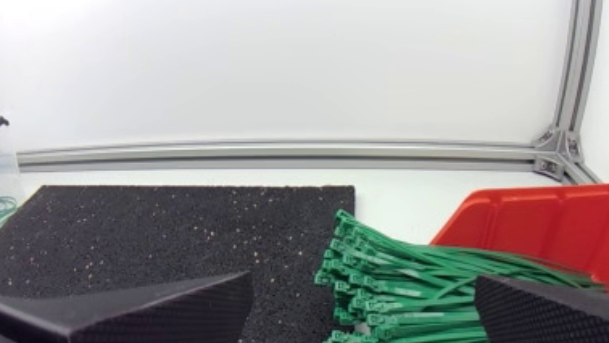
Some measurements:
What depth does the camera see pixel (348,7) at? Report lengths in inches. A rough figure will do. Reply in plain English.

Pixel (348,7) sits 21 in from the camera.

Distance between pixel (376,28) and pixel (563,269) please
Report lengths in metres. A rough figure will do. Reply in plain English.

distance from pixel (376,28) to pixel (563,269) is roughly 0.43 m

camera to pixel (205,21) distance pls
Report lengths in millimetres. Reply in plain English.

Relative to the camera, pixel (205,21) sits at a depth of 560 mm.

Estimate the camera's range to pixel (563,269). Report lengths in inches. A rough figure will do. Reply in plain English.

From the lens, pixel (563,269) is about 12 in away.

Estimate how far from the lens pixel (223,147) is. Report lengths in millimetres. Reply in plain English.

The depth of pixel (223,147) is 610 mm.

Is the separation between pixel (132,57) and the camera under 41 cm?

Nope.

